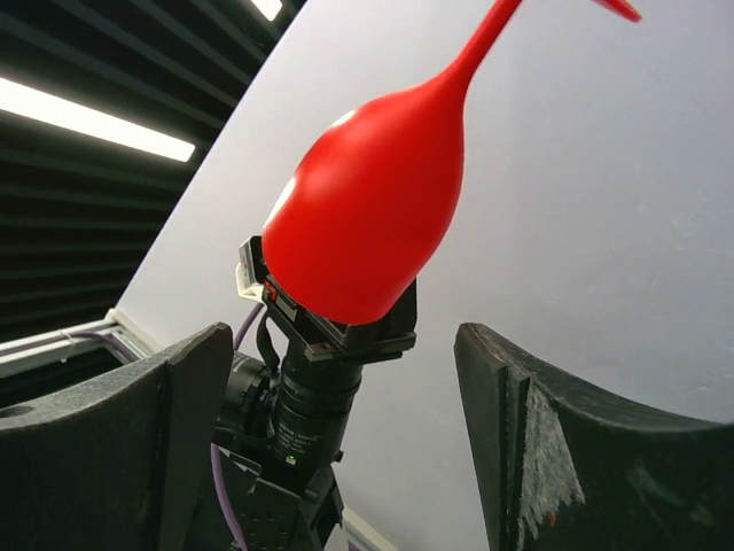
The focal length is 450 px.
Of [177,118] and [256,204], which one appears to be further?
[177,118]

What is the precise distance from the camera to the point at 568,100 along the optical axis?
56.4 cm

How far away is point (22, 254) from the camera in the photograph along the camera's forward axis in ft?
6.99

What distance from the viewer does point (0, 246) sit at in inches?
78.94

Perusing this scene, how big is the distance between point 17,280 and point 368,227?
8.759ft

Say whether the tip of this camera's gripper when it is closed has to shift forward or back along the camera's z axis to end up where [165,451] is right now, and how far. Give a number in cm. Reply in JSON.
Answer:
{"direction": "back", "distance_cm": 5.4}

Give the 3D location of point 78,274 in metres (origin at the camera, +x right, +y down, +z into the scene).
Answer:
(-1.644, -0.028, 2.541)

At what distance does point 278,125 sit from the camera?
0.66 meters

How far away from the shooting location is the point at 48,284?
2.40 m

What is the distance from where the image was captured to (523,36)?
1.867 ft

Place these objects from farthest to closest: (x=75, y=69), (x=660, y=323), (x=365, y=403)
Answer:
(x=75, y=69) > (x=365, y=403) > (x=660, y=323)

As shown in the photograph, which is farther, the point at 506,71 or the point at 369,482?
the point at 369,482

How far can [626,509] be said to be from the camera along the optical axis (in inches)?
2.37

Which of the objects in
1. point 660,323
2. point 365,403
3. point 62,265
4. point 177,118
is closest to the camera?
point 660,323

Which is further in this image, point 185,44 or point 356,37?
point 185,44

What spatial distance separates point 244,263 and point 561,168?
42.5 cm

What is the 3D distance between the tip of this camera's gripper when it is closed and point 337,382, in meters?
0.16

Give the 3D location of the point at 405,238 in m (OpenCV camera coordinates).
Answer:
(0.016, -0.017, 0.191)

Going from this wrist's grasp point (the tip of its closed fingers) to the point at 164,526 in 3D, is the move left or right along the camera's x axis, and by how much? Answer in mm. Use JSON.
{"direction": "left", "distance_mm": 35}

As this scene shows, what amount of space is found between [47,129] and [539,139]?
6.445 ft

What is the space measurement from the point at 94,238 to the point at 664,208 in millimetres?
2675

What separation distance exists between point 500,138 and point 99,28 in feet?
5.63

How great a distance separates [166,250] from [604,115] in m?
0.66

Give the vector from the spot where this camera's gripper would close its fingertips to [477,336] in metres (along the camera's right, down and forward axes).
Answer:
(0.039, -0.001, -0.024)

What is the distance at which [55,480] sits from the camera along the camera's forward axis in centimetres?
6.0

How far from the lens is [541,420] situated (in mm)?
81

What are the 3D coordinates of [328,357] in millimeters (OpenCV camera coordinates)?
(-23, 46, 266)
